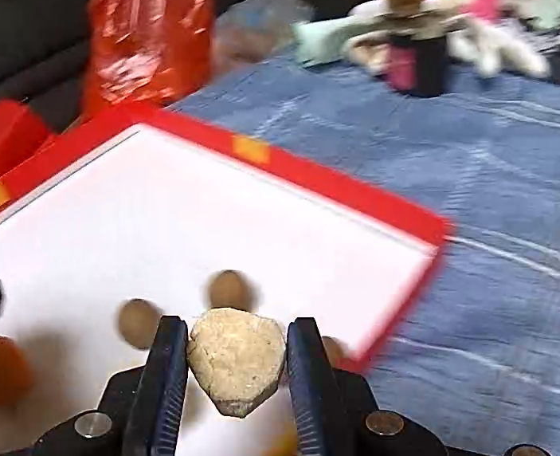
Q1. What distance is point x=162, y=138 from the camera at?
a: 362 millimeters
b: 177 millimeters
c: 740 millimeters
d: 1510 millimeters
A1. a

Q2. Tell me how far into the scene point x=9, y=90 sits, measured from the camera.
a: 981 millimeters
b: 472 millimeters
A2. a

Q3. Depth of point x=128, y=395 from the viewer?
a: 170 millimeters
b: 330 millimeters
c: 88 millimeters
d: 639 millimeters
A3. c

